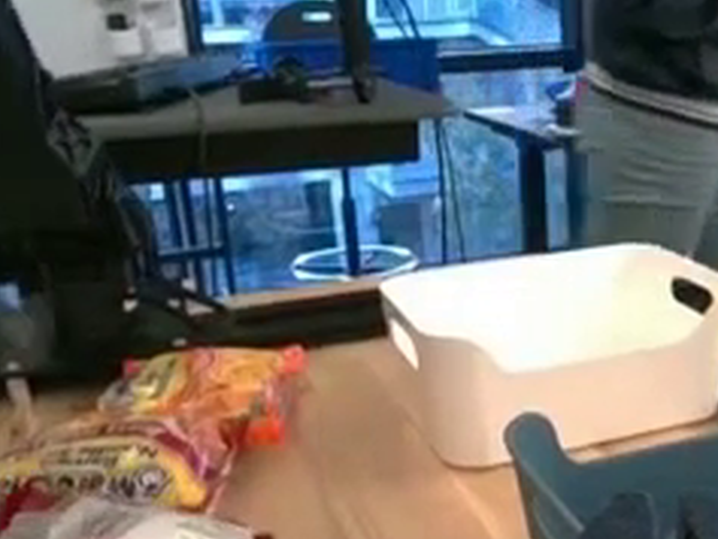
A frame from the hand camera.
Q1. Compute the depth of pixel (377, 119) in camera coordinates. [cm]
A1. around 105.9 cm

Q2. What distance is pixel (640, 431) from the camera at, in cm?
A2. around 55.4 cm

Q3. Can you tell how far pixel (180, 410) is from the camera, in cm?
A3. around 55.2 cm

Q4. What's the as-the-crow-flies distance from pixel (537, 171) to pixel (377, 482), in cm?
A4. around 228.5 cm

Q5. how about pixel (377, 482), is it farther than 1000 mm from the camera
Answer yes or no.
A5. no

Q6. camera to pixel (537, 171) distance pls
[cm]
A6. around 274.1 cm

